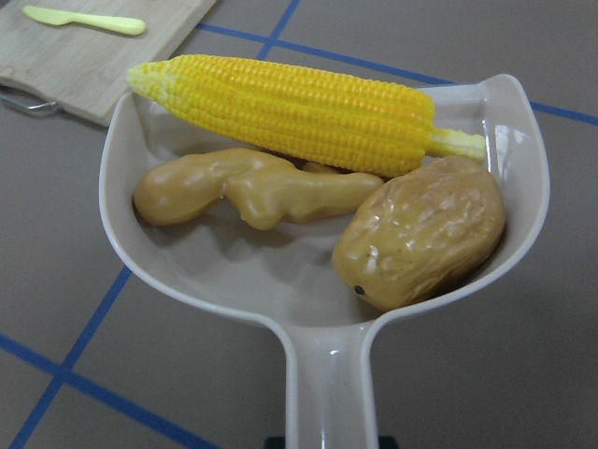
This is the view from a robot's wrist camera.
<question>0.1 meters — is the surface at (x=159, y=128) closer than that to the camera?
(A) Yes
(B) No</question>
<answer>(B) No</answer>
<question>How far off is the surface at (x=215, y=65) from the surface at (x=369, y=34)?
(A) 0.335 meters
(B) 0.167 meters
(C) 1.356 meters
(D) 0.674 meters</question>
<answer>(A) 0.335 meters</answer>
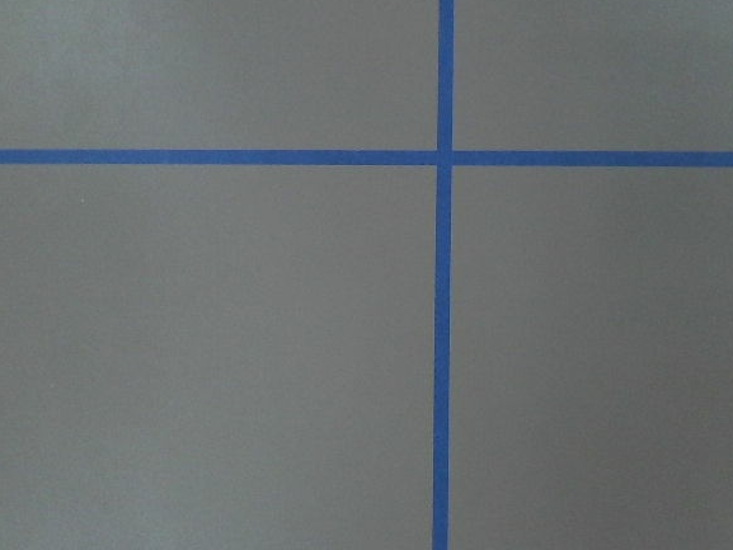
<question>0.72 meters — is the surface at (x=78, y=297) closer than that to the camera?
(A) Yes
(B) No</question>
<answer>(A) Yes</answer>
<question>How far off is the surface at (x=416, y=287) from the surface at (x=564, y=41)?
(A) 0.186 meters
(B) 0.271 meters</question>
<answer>(A) 0.186 meters</answer>
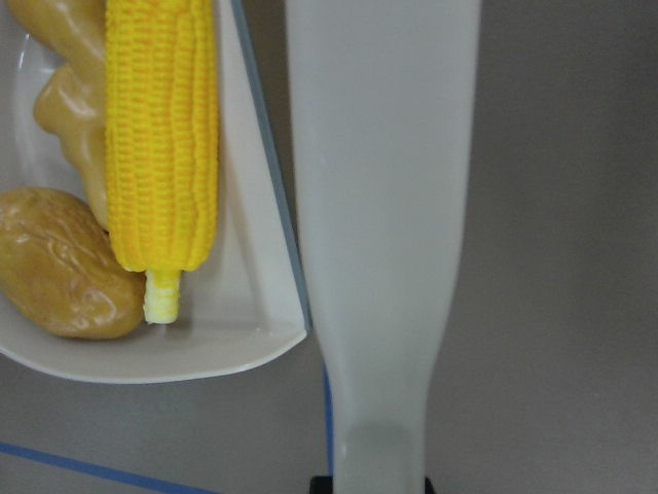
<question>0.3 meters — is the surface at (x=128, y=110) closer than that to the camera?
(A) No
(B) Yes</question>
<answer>(B) Yes</answer>
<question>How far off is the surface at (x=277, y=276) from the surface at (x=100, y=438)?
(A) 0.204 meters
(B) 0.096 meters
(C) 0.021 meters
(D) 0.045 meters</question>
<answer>(A) 0.204 meters</answer>
